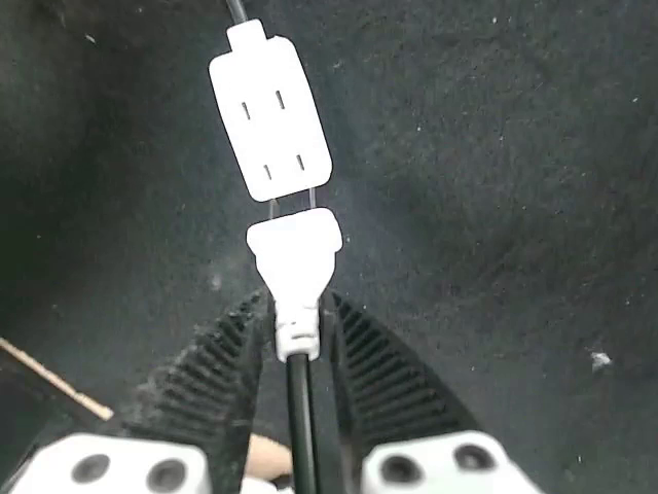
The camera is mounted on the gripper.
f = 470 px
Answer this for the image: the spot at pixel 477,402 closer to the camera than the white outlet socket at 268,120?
no
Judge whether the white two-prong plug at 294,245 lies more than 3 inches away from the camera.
yes
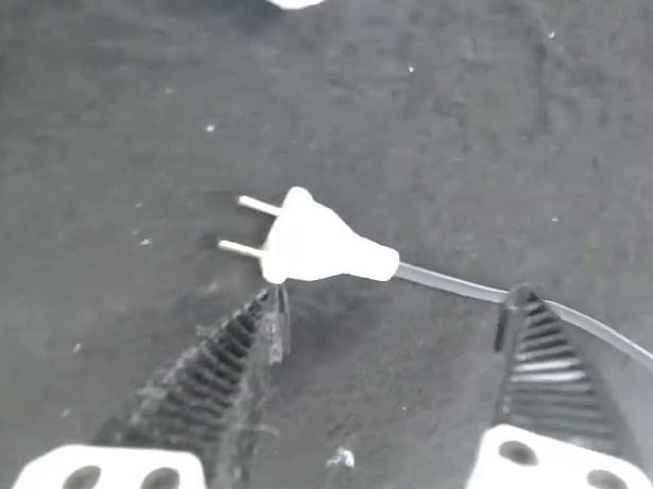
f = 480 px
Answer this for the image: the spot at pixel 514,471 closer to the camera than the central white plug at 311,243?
yes
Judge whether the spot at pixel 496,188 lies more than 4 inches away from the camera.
yes
